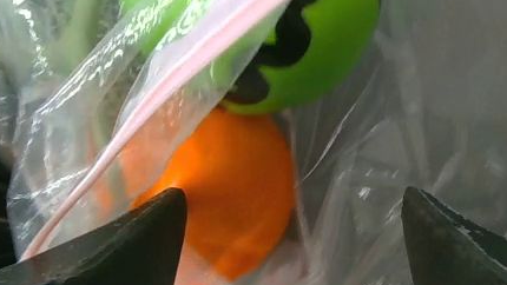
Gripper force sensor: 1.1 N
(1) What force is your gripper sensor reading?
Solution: 1.1 N
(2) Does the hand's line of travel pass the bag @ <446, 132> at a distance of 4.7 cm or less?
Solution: nope
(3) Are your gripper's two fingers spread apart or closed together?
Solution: They are spread apart.
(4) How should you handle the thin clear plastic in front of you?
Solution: Gently, without snagging or tearing it.
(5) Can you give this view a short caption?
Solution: Bright orange and green objects in clear plastic
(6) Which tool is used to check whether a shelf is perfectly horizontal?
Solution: A spirit level
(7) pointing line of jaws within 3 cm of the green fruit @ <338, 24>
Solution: nope
